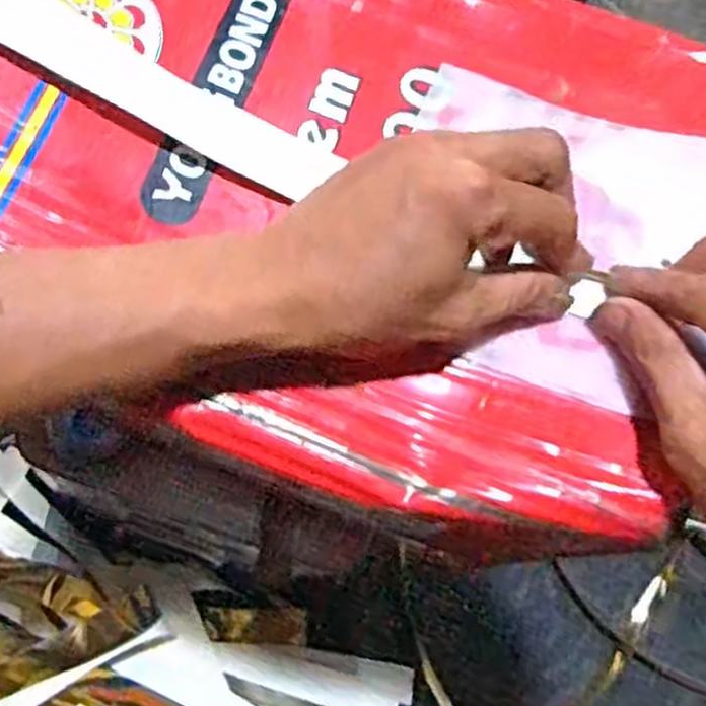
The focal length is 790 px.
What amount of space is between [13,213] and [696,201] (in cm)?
28.6

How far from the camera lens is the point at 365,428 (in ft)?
1.072

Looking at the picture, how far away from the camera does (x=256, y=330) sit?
0.275 m

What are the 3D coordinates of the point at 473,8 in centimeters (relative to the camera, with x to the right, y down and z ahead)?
(5.6, -16.7, 38.3)

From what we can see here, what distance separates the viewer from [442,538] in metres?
0.777

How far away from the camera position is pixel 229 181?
0.338 meters

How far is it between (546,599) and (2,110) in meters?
0.654

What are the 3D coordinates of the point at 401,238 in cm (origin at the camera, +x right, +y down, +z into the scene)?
(1.5, -4.0, 28.0)

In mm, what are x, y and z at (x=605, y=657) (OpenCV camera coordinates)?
(203, 254, 775)

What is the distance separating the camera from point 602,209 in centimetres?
37.2

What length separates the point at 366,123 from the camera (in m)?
0.362

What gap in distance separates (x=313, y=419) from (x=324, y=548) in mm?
444

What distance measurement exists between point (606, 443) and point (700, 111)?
162 millimetres

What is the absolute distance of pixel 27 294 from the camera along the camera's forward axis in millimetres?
251

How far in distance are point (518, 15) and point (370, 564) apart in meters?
0.513

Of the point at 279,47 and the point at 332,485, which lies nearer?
the point at 332,485

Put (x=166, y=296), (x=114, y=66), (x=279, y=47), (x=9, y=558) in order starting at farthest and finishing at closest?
(x=9, y=558)
(x=279, y=47)
(x=114, y=66)
(x=166, y=296)

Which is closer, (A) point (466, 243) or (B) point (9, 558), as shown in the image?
(A) point (466, 243)

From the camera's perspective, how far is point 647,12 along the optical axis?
107.3 cm

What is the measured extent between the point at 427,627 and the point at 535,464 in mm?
472

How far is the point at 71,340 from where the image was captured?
0.825ft

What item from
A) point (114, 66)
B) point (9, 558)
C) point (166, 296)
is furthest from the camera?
point (9, 558)
